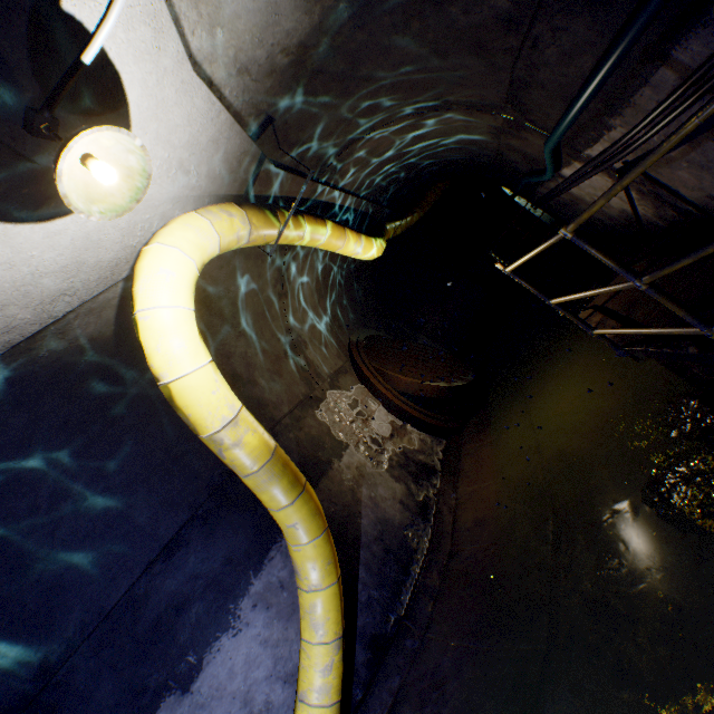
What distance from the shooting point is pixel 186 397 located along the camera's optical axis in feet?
8.66

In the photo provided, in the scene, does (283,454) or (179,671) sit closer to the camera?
(283,454)

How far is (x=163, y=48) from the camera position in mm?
2107

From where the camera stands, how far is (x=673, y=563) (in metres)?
2.63

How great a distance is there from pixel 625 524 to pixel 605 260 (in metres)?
2.56

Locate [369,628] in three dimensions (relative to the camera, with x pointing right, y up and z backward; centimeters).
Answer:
(14, -294, -387)

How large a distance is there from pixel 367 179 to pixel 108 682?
7.15 metres

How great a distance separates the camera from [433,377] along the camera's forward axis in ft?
24.0

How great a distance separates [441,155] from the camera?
6.36 meters

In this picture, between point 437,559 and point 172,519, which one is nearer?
point 172,519

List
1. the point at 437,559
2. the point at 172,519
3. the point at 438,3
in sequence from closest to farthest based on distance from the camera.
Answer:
the point at 438,3
the point at 172,519
the point at 437,559

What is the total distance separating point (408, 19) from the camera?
2707mm

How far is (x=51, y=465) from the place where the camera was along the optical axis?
3.16 metres

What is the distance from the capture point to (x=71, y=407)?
3.16m

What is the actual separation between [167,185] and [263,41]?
1.25m

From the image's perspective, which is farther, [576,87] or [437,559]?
[437,559]

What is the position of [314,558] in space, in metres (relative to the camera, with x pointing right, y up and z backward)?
(-0.39, -1.85, -3.28)

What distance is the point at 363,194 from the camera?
6.66m

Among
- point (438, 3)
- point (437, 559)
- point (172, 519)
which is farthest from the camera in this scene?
point (437, 559)

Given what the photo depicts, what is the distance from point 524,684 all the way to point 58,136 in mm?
4827

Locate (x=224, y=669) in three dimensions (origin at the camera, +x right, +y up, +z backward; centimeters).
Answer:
(-130, -308, -352)

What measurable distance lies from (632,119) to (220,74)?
10.4 ft

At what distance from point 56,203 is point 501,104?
4.08 meters
